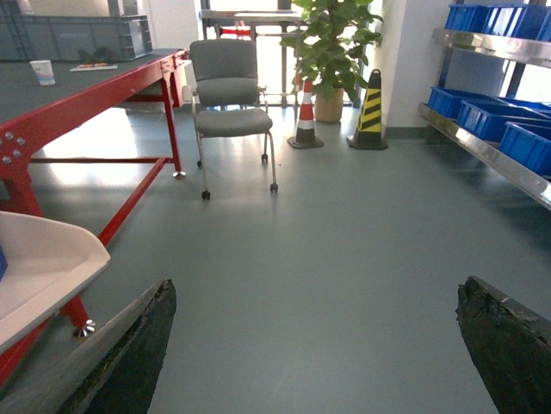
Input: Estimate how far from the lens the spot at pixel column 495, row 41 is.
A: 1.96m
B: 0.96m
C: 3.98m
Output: A
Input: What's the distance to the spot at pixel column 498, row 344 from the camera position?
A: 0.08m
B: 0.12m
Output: A
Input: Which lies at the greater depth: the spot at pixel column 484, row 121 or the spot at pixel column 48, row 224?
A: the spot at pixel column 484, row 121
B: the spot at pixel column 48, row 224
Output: A
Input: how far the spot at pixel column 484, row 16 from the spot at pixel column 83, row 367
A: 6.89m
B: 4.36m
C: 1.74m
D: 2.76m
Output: D
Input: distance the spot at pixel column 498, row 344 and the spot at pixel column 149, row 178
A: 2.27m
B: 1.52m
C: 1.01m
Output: A
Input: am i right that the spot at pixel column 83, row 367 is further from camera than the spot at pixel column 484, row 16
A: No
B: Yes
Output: A
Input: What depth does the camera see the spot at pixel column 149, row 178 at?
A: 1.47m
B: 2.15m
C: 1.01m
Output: B
